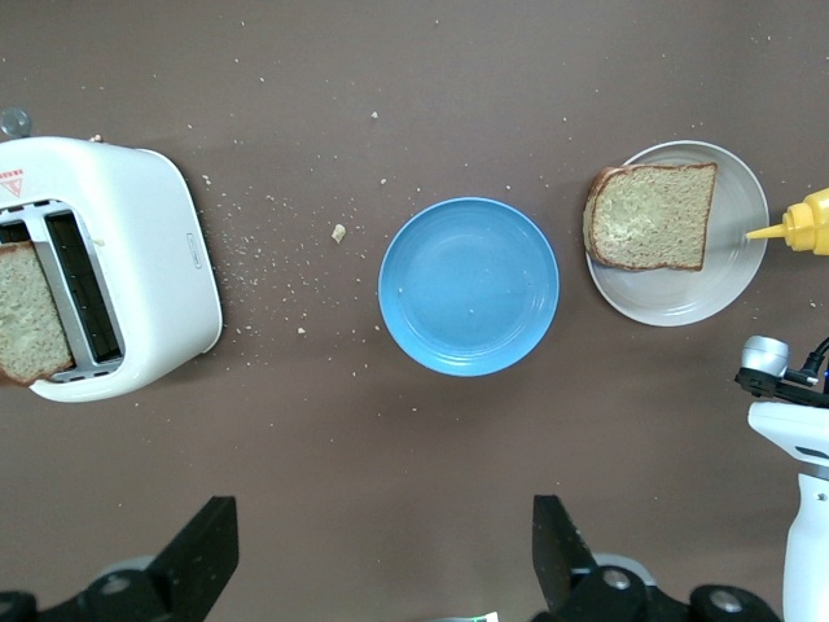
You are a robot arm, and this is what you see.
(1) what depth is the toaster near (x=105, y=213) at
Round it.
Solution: 40 cm.
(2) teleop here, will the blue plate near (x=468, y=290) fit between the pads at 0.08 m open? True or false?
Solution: false
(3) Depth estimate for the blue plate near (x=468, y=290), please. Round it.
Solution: The blue plate near (x=468, y=290) sits about 57 cm away.
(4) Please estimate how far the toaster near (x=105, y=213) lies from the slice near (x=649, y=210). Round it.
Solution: Approximately 51 cm.
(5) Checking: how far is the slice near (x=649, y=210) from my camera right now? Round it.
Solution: About 52 cm.
